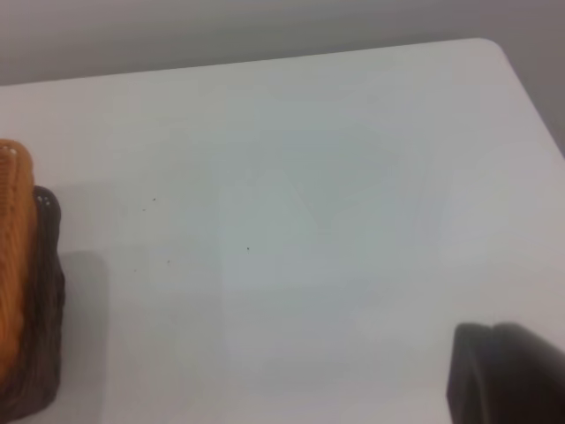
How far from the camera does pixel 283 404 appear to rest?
0.316 m

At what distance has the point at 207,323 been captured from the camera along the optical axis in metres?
0.348

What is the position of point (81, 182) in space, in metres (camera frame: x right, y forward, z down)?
(-0.153, 0.422, -0.027)

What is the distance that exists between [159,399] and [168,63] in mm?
362

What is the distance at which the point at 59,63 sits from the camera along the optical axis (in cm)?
55.5

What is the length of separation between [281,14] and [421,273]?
30.9 centimetres

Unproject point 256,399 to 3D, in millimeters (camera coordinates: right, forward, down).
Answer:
(-13, 319, 108)

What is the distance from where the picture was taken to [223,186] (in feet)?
1.357

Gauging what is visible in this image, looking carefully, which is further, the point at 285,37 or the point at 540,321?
the point at 285,37

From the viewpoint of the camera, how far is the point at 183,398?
1.053 feet

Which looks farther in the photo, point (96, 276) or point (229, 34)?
point (229, 34)

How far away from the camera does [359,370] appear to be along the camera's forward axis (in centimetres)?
32.6

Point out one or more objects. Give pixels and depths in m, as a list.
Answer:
- table [309, 194]: 0.406 m
- brown basket [14, 264]: 0.274 m

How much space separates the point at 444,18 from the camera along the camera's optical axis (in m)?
0.554

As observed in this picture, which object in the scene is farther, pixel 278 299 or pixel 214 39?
pixel 214 39

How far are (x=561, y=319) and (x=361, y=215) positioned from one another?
0.144 meters

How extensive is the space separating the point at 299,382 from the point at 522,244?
0.183 metres

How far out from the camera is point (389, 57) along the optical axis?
49.7 centimetres
